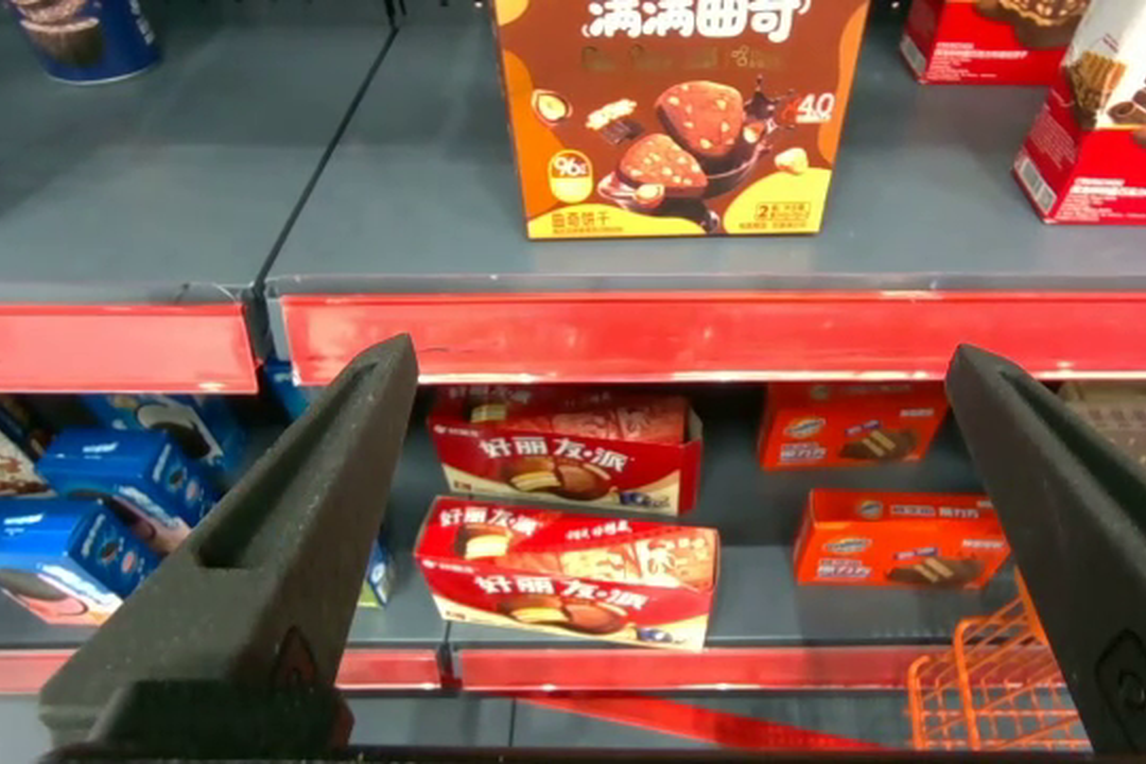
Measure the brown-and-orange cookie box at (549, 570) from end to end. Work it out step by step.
Real size ~ 22.1 cm
Opposite edges: (414, 553), (713, 592)
Apparent size = sqrt((713 - 414)**2 + (592 - 553)**2) = 302 px
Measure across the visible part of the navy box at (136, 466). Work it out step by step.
Real size ~ 6.7 cm
Opposite edges: (112, 507), (158, 431)
Apparent size = sqrt((158 - 112)**2 + (507 - 431)**2) = 89 px
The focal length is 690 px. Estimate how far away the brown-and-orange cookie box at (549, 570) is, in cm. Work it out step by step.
Depth = focal length * real size / apparent size = 690 * 22.1 / 302 = 50.5 cm
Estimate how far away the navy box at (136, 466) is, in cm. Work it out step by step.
Depth = focal length * real size / apparent size = 690 * 6.7 / 89 = 51.9 cm
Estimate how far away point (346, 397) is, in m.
0.100
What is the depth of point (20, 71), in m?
0.412
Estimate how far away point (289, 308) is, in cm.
28.1
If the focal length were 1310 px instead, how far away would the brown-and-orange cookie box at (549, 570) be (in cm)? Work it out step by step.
Depth = focal length * real size / apparent size = 1310 * 22.1 / 302 = 95.9 cm
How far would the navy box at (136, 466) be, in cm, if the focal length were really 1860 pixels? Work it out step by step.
Depth = focal length * real size / apparent size = 1860 * 6.7 / 89 = 140.0 cm
